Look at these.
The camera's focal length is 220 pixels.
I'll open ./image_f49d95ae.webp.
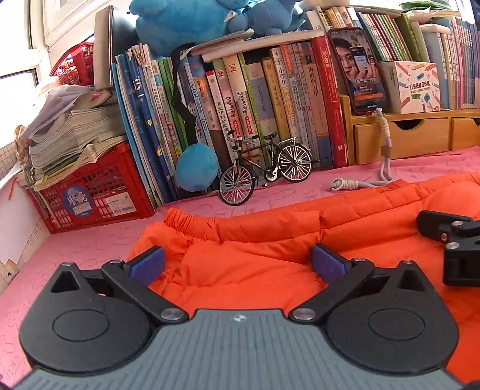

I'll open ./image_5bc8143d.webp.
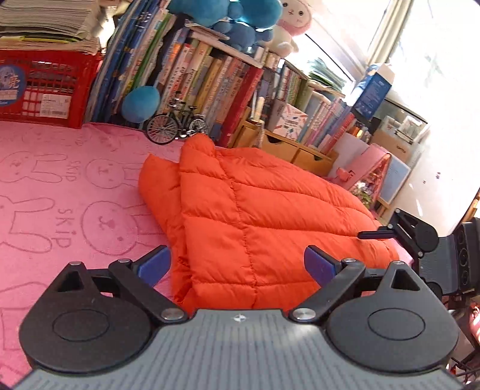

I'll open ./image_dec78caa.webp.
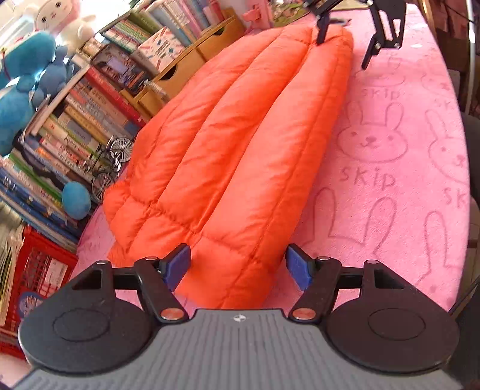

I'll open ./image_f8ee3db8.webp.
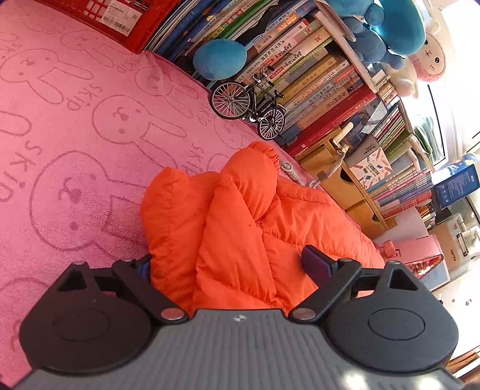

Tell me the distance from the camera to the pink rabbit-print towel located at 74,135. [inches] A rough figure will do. 5
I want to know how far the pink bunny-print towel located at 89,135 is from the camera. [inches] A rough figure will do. 6
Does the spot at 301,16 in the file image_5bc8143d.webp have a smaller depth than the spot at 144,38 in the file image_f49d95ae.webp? no
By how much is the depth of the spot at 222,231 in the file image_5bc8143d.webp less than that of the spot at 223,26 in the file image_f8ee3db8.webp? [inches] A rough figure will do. 3
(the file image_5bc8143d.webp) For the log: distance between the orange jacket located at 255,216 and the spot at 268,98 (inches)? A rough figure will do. 18
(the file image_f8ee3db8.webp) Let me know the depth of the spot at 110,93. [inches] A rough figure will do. 7
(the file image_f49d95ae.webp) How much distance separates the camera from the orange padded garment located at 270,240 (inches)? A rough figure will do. 6
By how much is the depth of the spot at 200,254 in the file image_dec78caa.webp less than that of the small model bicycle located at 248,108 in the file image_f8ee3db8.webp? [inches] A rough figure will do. 7
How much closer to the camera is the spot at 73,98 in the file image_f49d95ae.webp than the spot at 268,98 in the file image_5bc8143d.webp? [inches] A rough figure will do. 12
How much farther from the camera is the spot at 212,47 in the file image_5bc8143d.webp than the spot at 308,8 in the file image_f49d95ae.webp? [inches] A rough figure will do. 5
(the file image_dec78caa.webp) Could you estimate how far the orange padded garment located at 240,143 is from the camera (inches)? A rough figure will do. 7
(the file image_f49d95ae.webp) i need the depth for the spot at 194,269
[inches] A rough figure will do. 5
